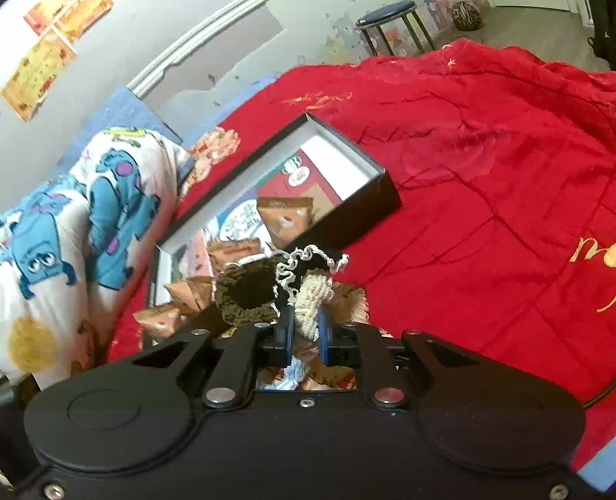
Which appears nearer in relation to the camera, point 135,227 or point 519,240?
point 519,240

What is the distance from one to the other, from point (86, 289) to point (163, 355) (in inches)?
18.06

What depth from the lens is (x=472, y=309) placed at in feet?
0.497

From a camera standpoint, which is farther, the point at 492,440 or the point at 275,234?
the point at 275,234

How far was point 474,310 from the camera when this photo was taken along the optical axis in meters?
0.150

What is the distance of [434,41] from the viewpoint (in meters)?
1.429

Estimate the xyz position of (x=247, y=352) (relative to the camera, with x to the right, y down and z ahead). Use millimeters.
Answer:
(-17, 32, 76)

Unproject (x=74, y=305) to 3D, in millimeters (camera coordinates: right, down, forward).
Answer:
(-370, 102, 338)

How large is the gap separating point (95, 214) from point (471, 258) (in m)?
0.563

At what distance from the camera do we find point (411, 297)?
183 mm

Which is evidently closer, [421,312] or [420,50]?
[421,312]

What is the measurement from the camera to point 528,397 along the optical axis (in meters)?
0.043

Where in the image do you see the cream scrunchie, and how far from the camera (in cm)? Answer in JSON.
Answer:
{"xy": [312, 300], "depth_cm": 13.3}

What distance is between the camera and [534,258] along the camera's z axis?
5.53 inches

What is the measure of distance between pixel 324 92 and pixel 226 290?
17.02 inches

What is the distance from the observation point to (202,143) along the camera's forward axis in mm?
736

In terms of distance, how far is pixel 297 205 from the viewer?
0.269 meters

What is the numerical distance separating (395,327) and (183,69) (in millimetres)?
1281

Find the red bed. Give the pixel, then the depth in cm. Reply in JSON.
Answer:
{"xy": [481, 185], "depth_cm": 19.3}
